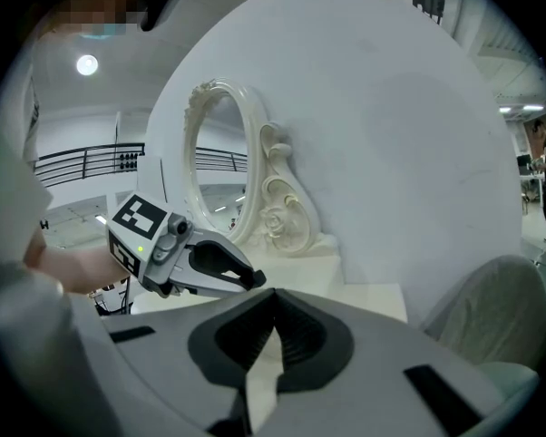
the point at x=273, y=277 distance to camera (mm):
257
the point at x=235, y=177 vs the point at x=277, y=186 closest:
point at x=277, y=186
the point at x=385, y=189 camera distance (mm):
213
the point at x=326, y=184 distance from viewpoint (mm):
282
